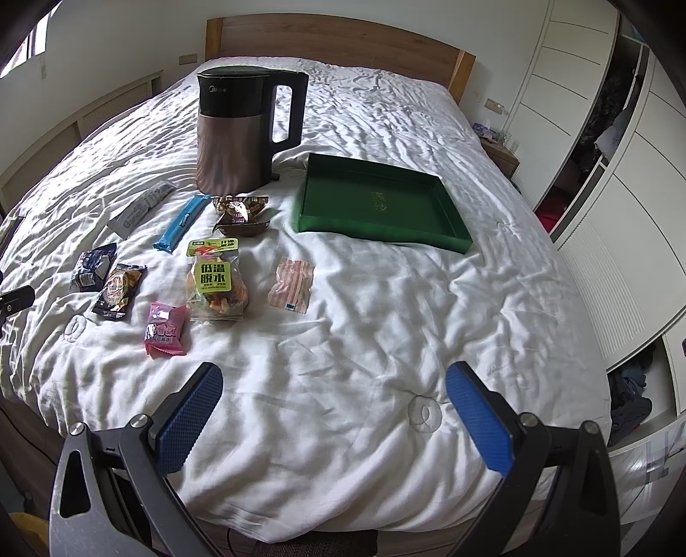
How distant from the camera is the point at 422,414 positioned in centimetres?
26.1

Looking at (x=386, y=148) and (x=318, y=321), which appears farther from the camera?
(x=386, y=148)

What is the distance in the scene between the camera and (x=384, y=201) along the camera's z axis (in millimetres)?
486

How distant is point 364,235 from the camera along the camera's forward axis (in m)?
0.40

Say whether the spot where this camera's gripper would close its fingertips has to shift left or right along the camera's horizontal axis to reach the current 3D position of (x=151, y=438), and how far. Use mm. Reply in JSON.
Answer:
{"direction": "left", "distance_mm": 57}

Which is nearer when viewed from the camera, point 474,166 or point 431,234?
point 431,234

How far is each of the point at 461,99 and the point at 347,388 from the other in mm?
1991

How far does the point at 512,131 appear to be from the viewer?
56.09 inches

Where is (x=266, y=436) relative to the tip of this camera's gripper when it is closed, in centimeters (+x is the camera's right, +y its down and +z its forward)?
(-6.5, 10.3, 8.4)

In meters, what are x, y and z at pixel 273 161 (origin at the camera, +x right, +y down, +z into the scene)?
(-0.131, -0.270, 0.514)

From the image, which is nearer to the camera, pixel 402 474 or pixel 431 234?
pixel 402 474

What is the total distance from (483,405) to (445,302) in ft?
0.99

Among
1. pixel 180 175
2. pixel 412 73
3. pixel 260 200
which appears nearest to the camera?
pixel 260 200

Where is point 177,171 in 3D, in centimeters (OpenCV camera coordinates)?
(-32.8, -24.2, 44.3)

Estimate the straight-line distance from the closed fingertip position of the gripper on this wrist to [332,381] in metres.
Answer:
0.14

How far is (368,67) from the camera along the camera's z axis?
1.27 metres

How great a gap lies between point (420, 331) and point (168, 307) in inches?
12.40

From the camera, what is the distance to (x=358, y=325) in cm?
30.6

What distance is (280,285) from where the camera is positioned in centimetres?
32.6

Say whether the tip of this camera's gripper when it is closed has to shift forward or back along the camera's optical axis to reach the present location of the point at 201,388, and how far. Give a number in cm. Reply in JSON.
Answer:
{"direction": "back", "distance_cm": 4.0}

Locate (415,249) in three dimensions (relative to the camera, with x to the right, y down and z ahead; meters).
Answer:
(0.130, -0.061, 0.409)

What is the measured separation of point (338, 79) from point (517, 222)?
3.985 feet

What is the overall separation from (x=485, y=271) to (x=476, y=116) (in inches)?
73.98

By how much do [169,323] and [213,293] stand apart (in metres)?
0.07

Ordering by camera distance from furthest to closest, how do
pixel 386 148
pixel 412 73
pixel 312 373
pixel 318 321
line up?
pixel 412 73 → pixel 386 148 → pixel 318 321 → pixel 312 373

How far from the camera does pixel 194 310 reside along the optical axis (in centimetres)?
26.4

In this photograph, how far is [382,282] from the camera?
352 millimetres
